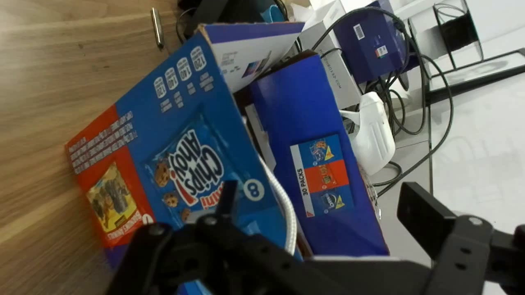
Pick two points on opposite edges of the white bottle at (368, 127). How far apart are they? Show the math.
Actual size ≈ 8.2 cm
Endpoints: (360, 103), (382, 167)
Size in the image = √((382 - 360)² + (167 - 103)²) = 68 px
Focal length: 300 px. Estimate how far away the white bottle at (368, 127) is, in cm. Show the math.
Distance from the camera = focal length · actual size / size in the image = 300 · 8.2 / 68 = 36.2 cm
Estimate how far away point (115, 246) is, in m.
0.290
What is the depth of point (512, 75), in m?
0.949
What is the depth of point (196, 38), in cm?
17.8
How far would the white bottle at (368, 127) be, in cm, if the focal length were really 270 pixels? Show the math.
Distance from the camera = focal length · actual size / size in the image = 270 · 8.2 / 68 = 32.6 cm
